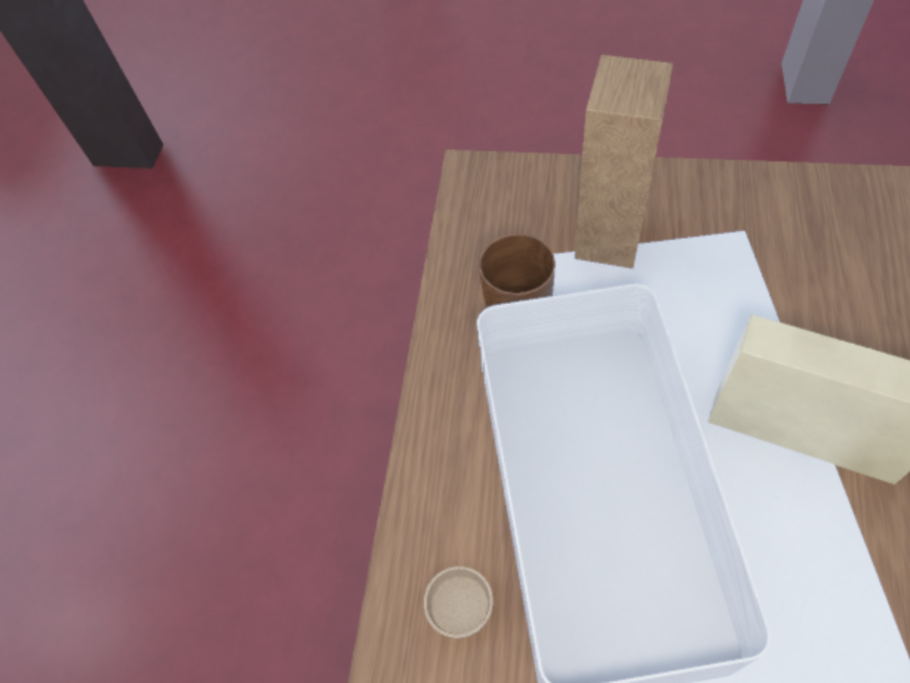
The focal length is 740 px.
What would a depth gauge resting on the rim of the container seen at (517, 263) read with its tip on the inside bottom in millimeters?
72 mm
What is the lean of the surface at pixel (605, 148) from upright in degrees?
0°
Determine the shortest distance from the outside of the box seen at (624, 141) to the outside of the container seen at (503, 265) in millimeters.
51 mm
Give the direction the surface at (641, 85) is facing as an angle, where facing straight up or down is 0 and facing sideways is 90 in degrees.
0°
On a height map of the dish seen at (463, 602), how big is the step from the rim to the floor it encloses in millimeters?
13 mm
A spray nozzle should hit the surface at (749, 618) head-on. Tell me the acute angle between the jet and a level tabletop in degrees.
0°
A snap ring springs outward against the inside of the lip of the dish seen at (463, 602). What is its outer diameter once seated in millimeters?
49 mm
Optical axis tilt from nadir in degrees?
33°
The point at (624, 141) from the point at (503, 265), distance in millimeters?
167 mm
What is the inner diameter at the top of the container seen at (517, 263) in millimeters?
65 mm
